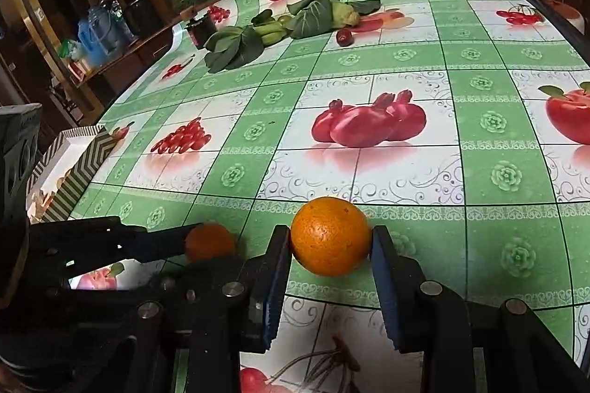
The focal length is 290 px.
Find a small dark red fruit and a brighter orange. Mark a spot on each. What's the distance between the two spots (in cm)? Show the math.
Small dark red fruit: at (344, 37), depth: about 31.4 cm
Brighter orange: at (330, 241), depth: about 10.9 cm
Gap in the image plane: about 17.8 cm
Depth gap = 31.4 - 10.9 = 20.5 cm
Straight-line distance = sqrt(gap in the image plane^2 + depth gap^2) = sqrt(17.8^2 + 20.5^2) = 27.1 cm
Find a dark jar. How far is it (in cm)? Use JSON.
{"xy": [202, 30], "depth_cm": 50.0}
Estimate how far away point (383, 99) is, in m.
0.231
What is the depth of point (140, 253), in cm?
14.3
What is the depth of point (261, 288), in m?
0.078
